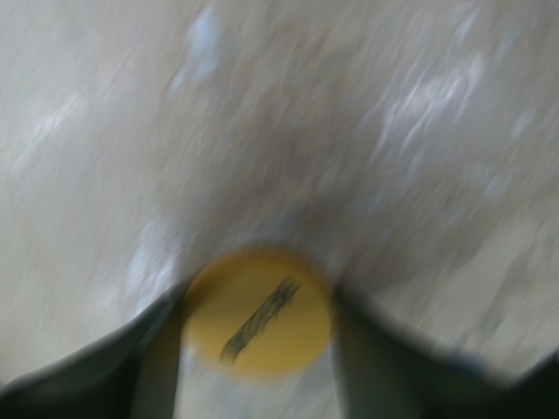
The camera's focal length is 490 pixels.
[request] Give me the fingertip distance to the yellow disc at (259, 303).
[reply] I estimate 0.1 in.
